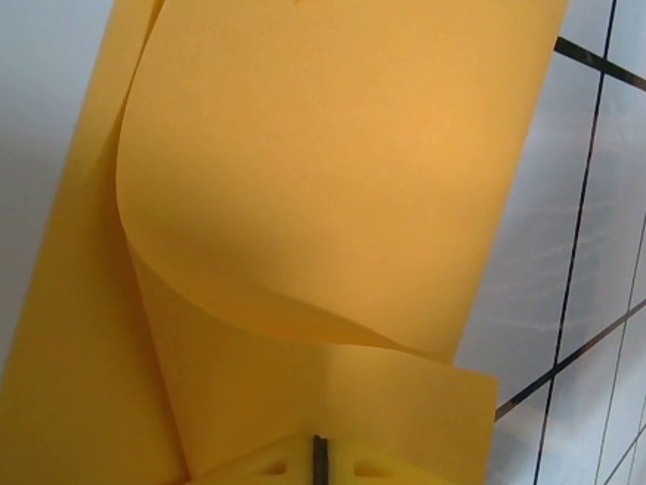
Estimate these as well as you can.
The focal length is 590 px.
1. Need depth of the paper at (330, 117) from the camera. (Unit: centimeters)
About 8.6cm from the camera.
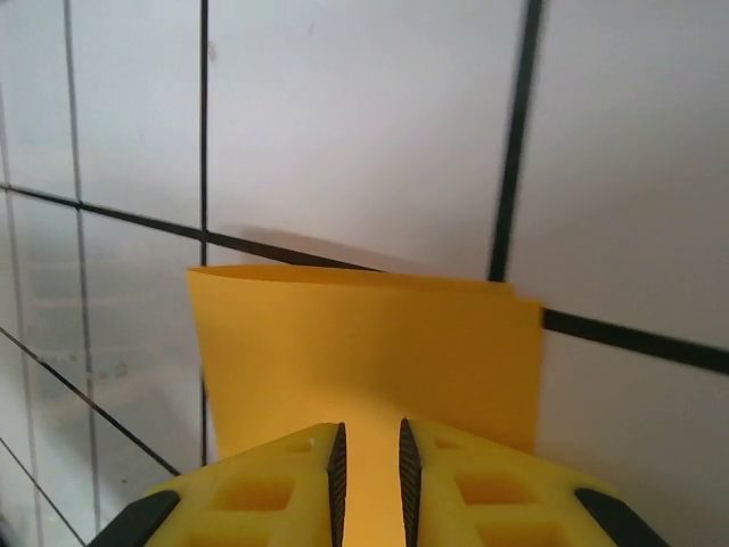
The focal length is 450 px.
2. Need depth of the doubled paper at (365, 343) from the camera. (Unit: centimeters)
About 10.3cm from the camera.
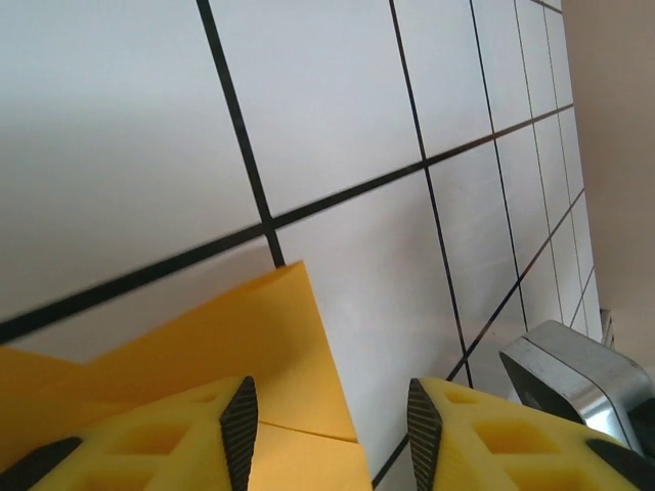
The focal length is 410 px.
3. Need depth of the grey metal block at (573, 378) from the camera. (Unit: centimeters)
About 11.8cm from the camera.
